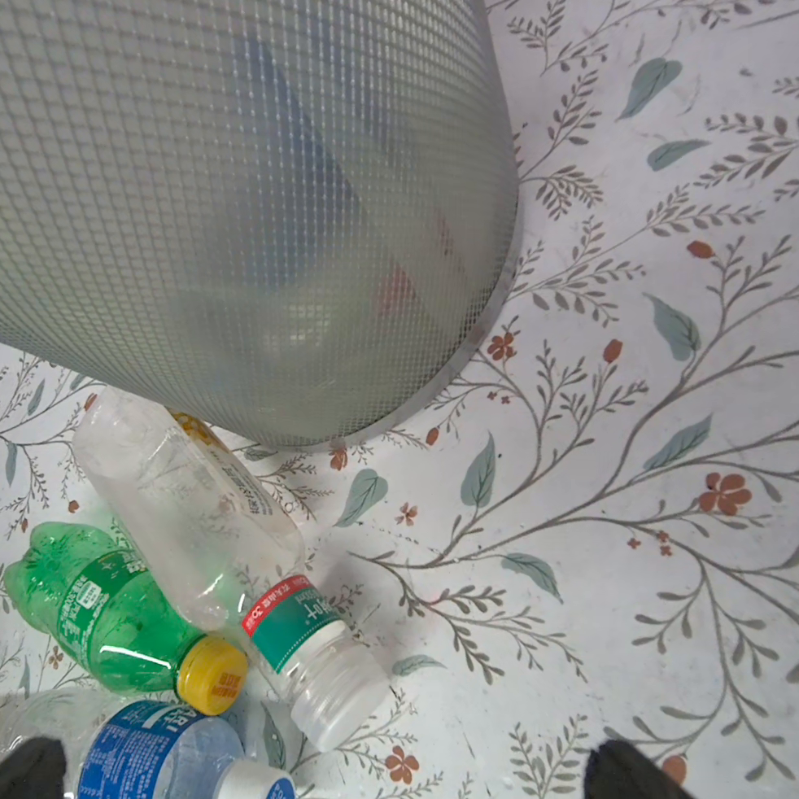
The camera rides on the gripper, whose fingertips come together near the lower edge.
How far does the hand need to go straight ahead to be even with the green bottle seen at (104, 614)? [meters]
Answer:
Still 0.145 m.
How far should the end effector advance along its axis to be level with the blue-labelled bottle seen at (146, 797)? [meters]
Answer:
Approximately 0.080 m.
Gripper-frame vertical error to the blue-labelled bottle seen at (146, 797)? [meters]
Answer:
Approximately 0.128 m down.
how much to nudge the hand left or right for the blue-labelled bottle seen at (146, 797)
[meters]
Answer:
It's 0.073 m to the left.
How far should the hand move laterally to line up with the green bottle seen at (104, 614)? [meters]
Answer:
Close to 0.107 m to the left.
